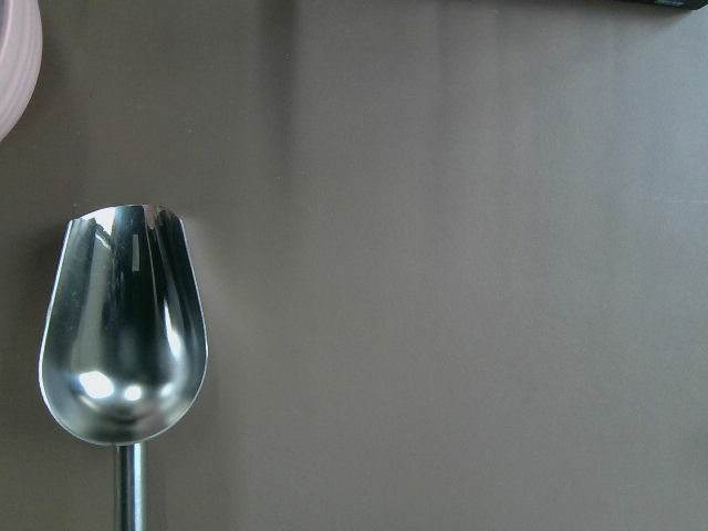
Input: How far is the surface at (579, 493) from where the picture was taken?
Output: 38.5 centimeters
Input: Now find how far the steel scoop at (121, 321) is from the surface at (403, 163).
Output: 21.6 centimeters
